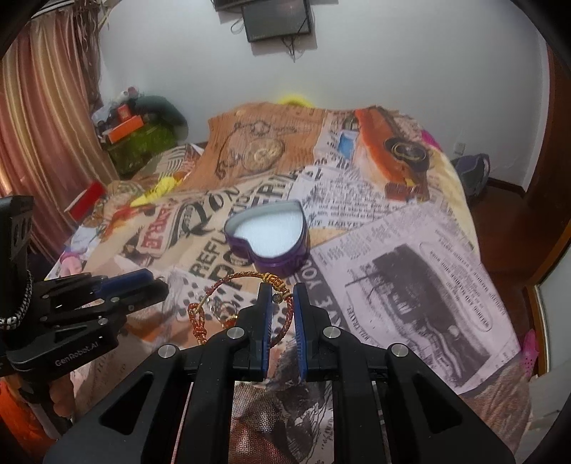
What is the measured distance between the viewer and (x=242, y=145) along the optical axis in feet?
2.008

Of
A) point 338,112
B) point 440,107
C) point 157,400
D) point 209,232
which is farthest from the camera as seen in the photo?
point 440,107

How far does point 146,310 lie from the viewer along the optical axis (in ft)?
0.659

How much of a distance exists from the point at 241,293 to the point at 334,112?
0.783 m

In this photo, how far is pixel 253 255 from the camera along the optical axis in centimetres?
22.8

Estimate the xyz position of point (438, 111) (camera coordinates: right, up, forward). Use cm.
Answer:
(105.3, 81.5, 98.2)

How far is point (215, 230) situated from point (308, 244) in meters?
0.135

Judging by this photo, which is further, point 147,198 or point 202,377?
point 147,198

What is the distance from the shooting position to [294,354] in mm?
164

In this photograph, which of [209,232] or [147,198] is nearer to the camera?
[209,232]

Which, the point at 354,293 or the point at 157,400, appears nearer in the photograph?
the point at 157,400

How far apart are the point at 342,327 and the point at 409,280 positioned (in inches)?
3.40

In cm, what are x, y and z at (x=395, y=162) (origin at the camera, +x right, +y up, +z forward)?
(32.4, 20.2, 52.3)

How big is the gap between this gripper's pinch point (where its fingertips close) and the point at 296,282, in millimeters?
98

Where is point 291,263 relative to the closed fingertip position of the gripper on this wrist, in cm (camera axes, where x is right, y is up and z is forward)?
(1.3, 0.8, 9.8)

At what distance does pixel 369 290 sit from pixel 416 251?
0.080m

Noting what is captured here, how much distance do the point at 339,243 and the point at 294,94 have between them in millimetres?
1346

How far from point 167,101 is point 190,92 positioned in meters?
0.187

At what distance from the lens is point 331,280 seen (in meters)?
0.216

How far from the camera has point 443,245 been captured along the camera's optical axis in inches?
8.43

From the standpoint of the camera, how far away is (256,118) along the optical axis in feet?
2.092

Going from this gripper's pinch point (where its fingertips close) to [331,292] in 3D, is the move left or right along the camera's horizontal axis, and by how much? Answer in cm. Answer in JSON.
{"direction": "right", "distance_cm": 5.1}

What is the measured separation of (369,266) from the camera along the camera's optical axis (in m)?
0.219

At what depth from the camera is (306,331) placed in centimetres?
8.0

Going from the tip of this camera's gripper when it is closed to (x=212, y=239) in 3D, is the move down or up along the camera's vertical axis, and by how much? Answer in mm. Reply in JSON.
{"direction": "up", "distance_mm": 31}

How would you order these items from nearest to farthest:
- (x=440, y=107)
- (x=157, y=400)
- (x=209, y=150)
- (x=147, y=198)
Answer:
(x=157, y=400)
(x=147, y=198)
(x=209, y=150)
(x=440, y=107)

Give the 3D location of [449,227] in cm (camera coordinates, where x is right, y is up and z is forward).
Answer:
(23.7, 1.2, 23.6)
